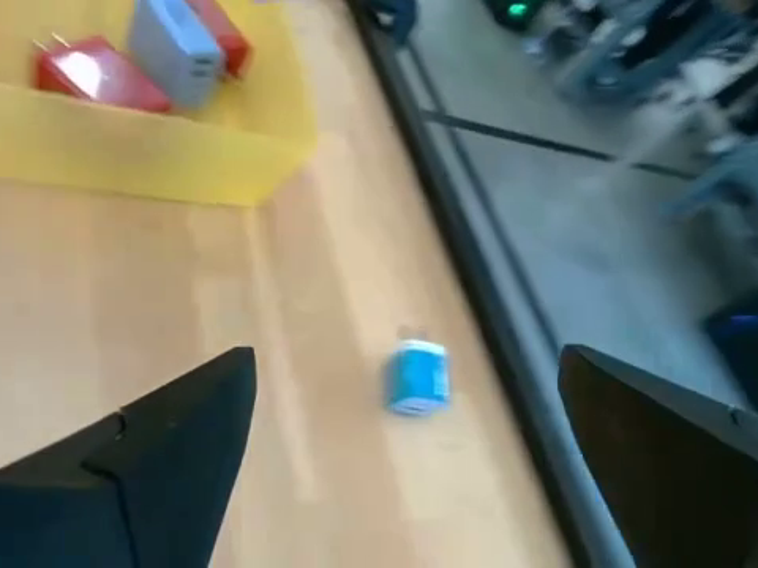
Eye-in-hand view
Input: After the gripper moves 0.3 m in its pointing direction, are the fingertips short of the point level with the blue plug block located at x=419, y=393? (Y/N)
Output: N
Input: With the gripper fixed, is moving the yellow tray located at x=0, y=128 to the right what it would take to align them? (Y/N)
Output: Y
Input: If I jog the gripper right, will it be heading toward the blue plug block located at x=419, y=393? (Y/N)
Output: Y
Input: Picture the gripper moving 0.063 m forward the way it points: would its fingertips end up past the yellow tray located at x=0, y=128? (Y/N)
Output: N
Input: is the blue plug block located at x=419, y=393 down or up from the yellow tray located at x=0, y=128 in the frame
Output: Down
